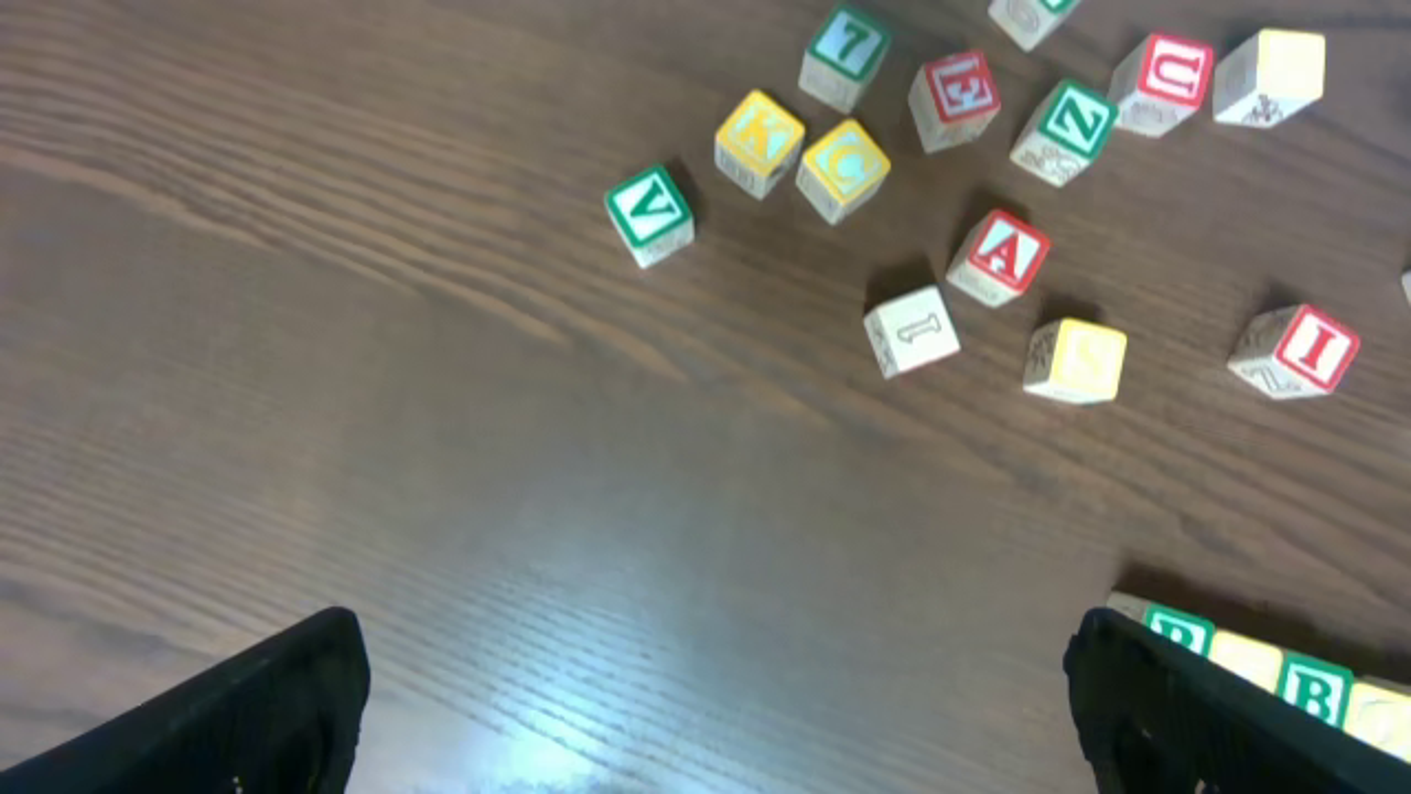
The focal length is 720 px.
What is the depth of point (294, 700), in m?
0.080
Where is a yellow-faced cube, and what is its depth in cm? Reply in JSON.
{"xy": [761, 133], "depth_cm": 32.0}
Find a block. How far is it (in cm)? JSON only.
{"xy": [1295, 351], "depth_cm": 31.0}
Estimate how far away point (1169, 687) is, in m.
0.076
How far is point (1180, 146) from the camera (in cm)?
35.0
